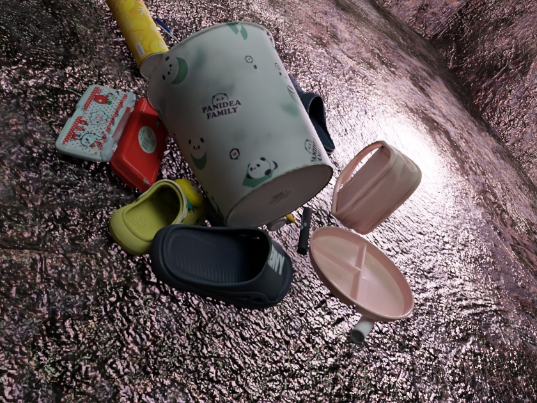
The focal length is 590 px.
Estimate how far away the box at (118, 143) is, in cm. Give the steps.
Edge pixels: (67, 120), (160, 167)
Physical size ≈ 16.2 cm
Apparent size = √((160 − 67)² + (167 − 120)²) = 104 px
Distance = focal length × physical size ÷ apparent size = 590 × 16.2 ÷ 104 = 91.9 cm
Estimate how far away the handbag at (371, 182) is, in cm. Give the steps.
Edge pixels: (403, 153), (340, 222)
Physical size ≈ 20.5 cm
Apparent size = √((403 − 340)² + (222 − 153)²) = 93 px
Distance = focal length × physical size ÷ apparent size = 590 × 20.5 ÷ 93 = 130.1 cm
